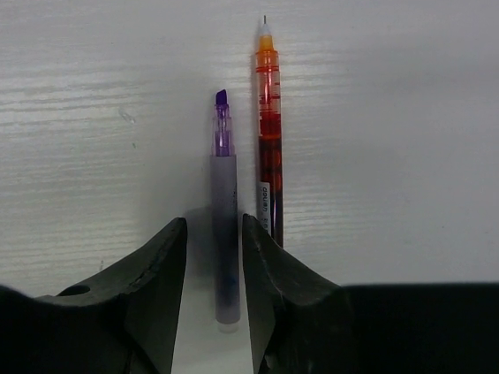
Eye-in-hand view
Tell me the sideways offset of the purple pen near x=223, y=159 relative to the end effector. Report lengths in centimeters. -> 0.4 to the right
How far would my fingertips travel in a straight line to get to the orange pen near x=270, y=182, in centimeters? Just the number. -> 3.0
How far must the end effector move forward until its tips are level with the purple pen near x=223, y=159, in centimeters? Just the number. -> 1.6
